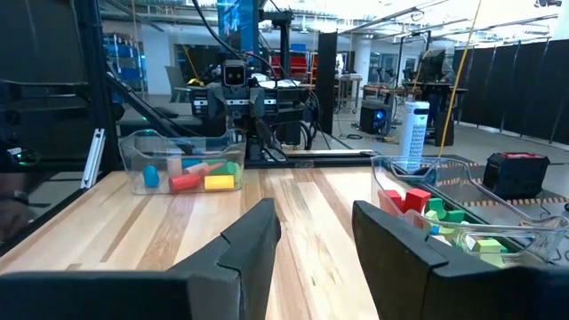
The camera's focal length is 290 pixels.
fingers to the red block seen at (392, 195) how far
About 42.5 centimeters
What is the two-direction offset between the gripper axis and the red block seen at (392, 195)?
Right: 16.8 centimeters; down: 17.2 centimeters
